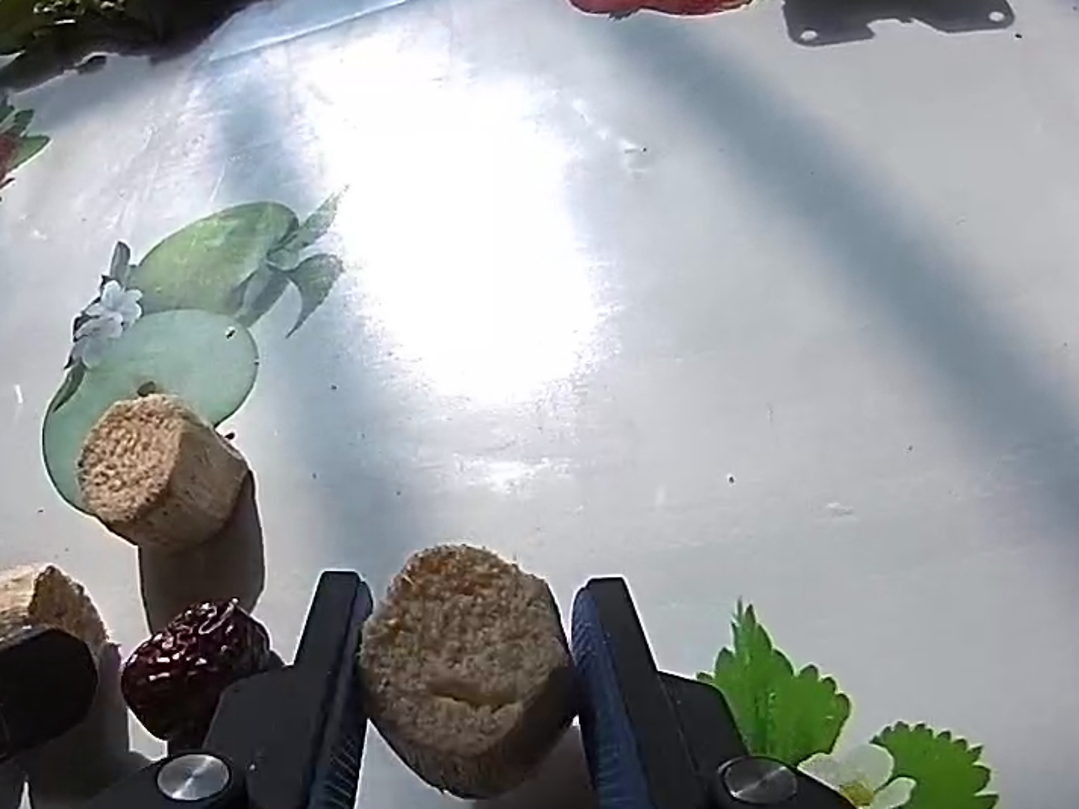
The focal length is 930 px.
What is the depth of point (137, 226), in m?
0.249
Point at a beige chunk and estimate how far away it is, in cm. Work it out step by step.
Position in the image: (462, 655)
Endpoints: (375, 610), (560, 729)
Size in pixels = sqrt((560 - 375)**2 + (729 - 610)**2) = 220 px
Actual size ~ 2.6 cm
Depth = focal length * actual size / size in pixels = 930 * 2.6 / 220 = 11.0 cm
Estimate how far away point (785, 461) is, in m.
0.142
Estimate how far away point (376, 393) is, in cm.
18.1
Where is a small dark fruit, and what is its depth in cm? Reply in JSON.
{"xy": [176, 676], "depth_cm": 14.0}
